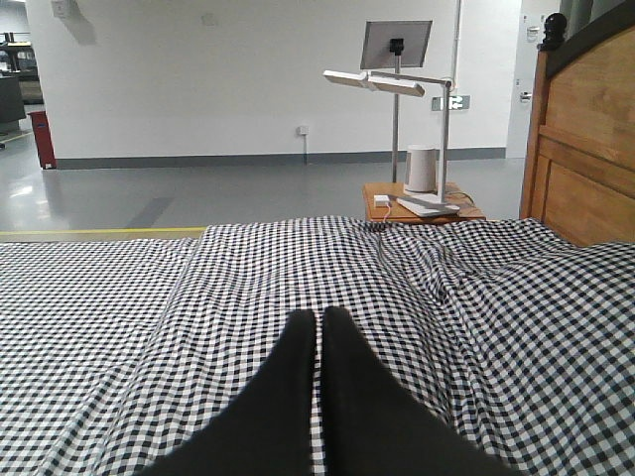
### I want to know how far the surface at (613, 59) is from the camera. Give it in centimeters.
101.9 centimeters or so.

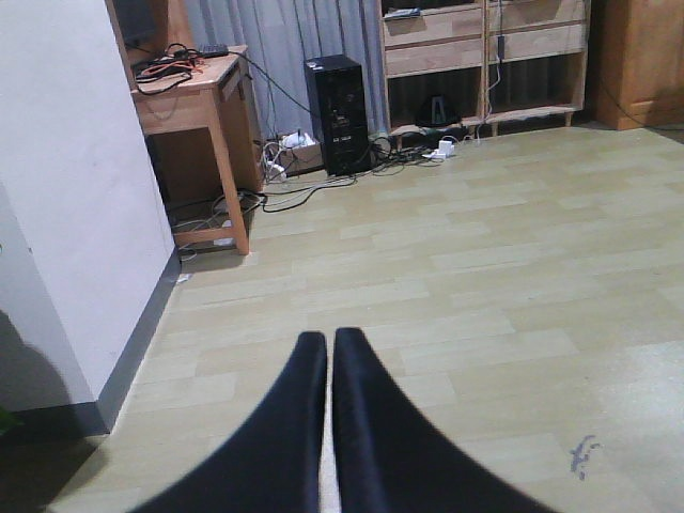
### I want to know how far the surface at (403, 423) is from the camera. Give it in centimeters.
7.9 centimeters or so.

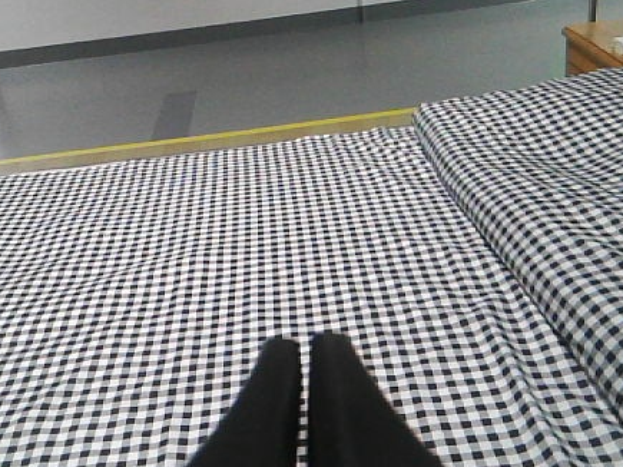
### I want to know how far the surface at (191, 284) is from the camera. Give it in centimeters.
102.2 centimeters or so.

